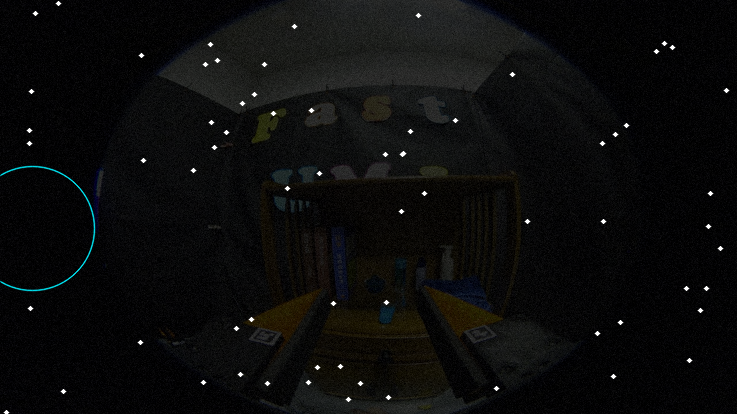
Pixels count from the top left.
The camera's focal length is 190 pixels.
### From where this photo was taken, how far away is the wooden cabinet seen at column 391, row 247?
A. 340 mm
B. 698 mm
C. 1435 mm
B

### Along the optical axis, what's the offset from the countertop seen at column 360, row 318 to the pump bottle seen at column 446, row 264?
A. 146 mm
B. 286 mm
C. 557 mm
A

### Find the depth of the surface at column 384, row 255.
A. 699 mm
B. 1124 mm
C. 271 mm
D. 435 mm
A

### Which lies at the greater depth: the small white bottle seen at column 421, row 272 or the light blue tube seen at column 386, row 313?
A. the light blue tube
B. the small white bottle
B

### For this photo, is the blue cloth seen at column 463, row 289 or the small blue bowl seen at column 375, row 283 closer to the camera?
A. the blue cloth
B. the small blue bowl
A

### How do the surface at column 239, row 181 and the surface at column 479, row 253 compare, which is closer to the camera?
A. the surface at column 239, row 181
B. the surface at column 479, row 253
B

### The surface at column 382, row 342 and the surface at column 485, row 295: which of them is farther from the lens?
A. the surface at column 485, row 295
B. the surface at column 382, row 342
A

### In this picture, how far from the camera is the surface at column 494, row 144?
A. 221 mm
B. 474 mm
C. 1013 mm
C

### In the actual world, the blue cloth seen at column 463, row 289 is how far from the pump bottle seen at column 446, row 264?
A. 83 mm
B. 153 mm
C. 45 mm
B

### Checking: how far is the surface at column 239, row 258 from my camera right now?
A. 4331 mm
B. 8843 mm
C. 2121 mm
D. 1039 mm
D

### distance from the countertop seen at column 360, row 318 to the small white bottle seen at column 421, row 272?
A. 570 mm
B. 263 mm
B

